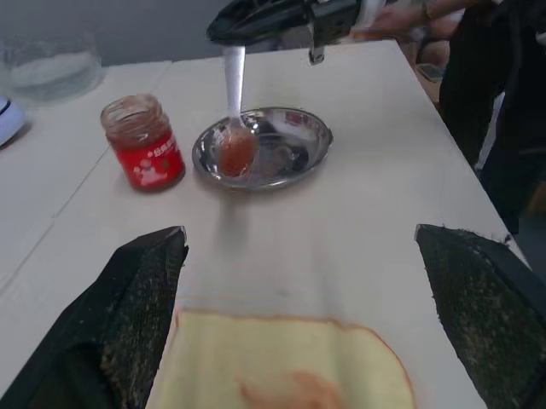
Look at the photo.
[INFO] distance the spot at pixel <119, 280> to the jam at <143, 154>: 10.1 inches
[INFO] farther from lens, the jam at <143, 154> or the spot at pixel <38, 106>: the spot at pixel <38, 106>
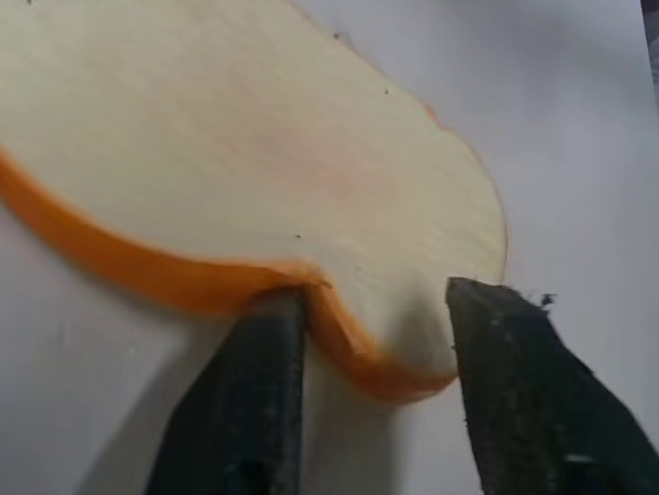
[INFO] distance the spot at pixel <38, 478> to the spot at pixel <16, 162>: 2.0 inches
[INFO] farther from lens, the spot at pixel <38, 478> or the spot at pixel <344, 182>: the spot at pixel <344, 182>
